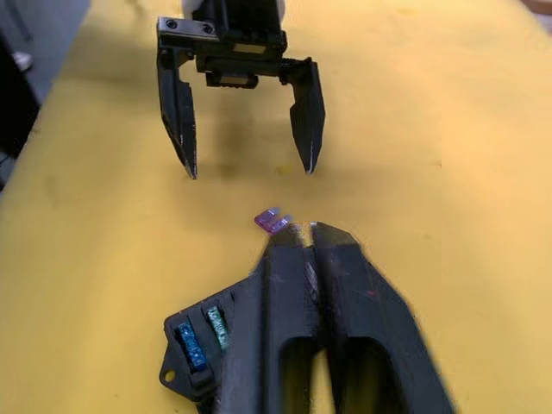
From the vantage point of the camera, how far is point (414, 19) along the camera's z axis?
1.243ft

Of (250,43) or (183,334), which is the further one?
(250,43)

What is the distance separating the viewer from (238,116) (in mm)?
259

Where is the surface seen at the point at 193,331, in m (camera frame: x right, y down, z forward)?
(-0.037, 0.058, 0.153)

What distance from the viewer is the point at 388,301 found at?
0.217ft

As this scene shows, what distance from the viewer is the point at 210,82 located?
0.227 metres

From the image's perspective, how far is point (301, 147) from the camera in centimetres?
22.1

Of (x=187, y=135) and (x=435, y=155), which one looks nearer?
(x=187, y=135)

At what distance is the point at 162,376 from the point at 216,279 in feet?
0.180

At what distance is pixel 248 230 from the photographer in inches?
8.12

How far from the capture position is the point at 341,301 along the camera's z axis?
0.065m

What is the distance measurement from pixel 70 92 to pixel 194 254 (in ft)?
0.594

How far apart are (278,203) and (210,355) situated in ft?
0.335

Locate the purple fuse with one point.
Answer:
(275, 224)

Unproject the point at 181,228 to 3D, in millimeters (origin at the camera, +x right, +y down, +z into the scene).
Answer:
(-57, 15, 204)

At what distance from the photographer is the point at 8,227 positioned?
19.6cm

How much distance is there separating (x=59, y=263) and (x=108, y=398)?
7.9cm

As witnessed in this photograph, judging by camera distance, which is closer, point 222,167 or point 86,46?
point 222,167
